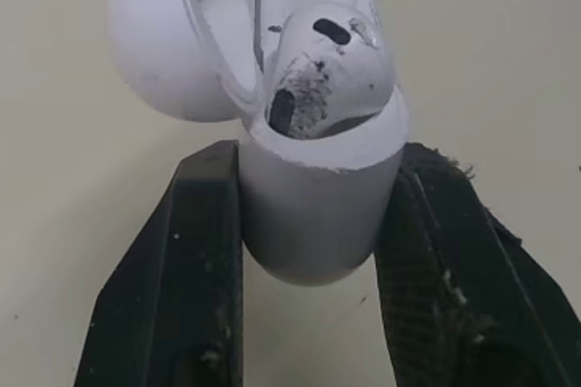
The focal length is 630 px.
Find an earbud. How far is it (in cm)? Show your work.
Pixel: (331, 74)
Opposite edges: (330, 3), (330, 134)
Size in pixels = 134 − 3 = 131 px
Actual size ≈ 1.6 cm
Depth = focal length × actual size ÷ size in pixels = 630 × 1.6 ÷ 131 = 7.7 cm
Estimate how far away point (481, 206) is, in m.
0.071
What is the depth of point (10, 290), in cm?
12.1
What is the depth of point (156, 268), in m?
0.065
